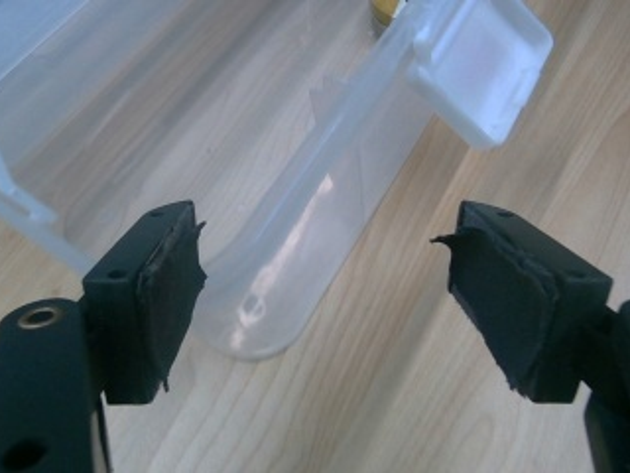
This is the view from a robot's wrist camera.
Question: camera distance: the spot at <115, 209> less than the spot at <223, 32>? True or false?
Answer: true

Question: Locate the bin and estimate the distance from the camera (meters).
Answer: <272, 296>, 0.219 metres

Question: Measure the spot at <115, 162> to the spot at <414, 188>, straight line.
Answer: 0.196 metres

Question: At which pixel can you see a latch, and how far away, in meters?
Answer: <479, 75>, 0.176 metres

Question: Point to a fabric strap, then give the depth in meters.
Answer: not in the image

